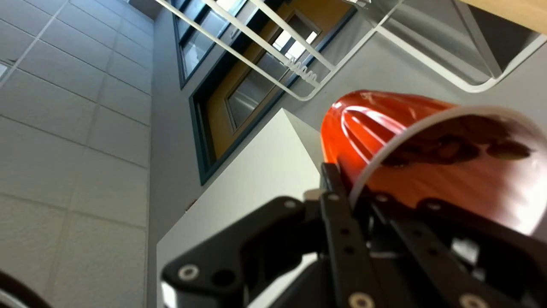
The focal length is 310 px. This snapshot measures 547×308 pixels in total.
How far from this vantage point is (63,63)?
2262mm

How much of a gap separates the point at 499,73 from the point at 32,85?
2.38m

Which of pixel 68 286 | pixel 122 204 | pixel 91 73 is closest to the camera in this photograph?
pixel 68 286

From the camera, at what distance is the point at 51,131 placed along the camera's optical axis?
1.81m

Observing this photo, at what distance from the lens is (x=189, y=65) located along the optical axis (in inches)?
118.46

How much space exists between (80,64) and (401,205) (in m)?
2.84

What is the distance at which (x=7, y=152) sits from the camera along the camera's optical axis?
1.54 metres

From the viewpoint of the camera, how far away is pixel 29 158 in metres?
1.60

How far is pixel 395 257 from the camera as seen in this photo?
97 millimetres

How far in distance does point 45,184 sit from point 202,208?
1.02 meters

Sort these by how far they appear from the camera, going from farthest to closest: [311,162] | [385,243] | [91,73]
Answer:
[91,73]
[311,162]
[385,243]

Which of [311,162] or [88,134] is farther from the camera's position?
[88,134]

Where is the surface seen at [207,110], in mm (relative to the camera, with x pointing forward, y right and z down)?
(2651, -588, -375)

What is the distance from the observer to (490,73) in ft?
2.87

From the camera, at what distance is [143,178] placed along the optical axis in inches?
82.49

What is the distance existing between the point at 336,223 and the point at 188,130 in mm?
2366

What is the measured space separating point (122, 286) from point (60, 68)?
1623 millimetres

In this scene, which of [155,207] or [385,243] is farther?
[155,207]

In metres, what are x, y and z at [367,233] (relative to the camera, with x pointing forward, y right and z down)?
(0.132, 0.038, 0.033)

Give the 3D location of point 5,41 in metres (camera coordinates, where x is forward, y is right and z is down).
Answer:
(1.993, -1.723, -0.716)

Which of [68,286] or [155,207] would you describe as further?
[155,207]

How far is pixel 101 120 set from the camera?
85.16 inches

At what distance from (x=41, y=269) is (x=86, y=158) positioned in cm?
72.7
